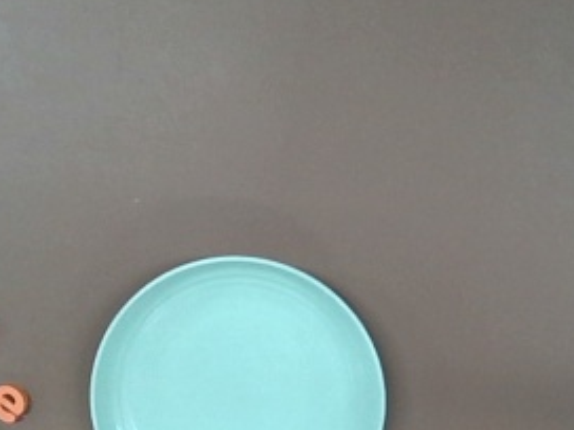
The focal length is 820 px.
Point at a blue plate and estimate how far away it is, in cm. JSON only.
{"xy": [235, 393], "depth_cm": 56.8}
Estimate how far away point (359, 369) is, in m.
0.549
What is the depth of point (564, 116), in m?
0.530
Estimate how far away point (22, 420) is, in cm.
58.5
